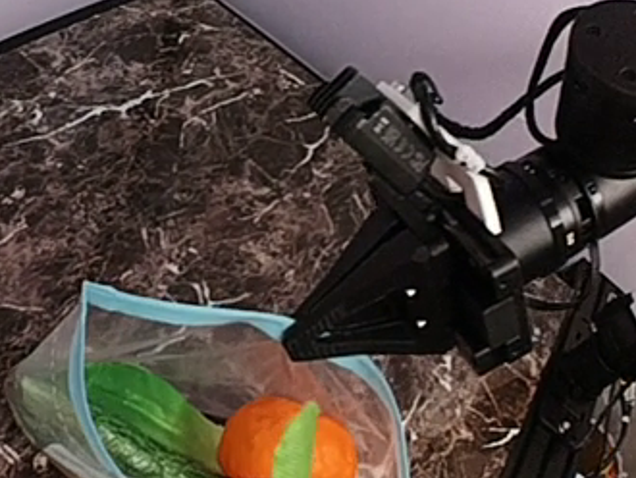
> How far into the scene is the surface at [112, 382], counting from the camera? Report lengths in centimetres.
Around 35cm.
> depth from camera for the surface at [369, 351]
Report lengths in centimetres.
About 31cm from the camera.
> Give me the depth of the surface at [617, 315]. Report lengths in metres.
Its depth is about 0.65m.
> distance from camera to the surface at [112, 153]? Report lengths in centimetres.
I'd say 66cm.
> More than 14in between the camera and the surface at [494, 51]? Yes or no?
yes
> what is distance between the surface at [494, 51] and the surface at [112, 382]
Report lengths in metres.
It comes to 0.66m.
